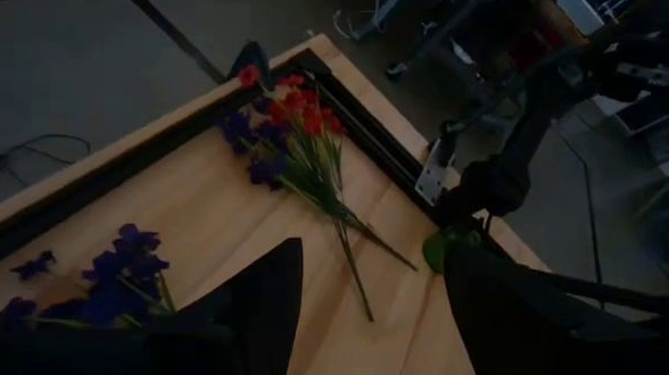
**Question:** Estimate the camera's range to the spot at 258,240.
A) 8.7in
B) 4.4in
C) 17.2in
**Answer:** C

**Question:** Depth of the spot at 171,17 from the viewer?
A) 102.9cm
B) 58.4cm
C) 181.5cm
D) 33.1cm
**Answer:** C

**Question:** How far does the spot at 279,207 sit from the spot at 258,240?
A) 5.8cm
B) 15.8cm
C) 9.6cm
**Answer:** A

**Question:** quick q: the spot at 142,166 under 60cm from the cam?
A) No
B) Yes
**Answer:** B

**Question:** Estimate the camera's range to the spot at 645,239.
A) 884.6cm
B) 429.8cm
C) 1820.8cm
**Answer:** B

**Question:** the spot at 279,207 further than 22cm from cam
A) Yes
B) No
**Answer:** A

